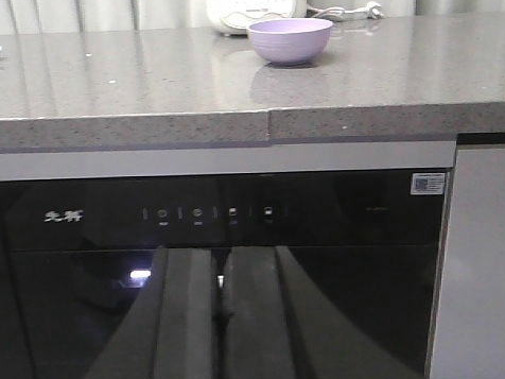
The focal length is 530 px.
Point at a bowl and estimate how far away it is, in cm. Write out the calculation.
Pixel: (288, 41)
Endpoints: (250, 41), (327, 41)
Size in the image = 327 - 250 = 77 px
Physical size ~ 11.5 cm
Distance from the camera = focal length * physical size / size in the image = 530 * 11.5 / 77 = 79.2 cm
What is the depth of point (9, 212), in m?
0.720
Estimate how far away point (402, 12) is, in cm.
119.0
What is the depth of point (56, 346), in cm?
80.8
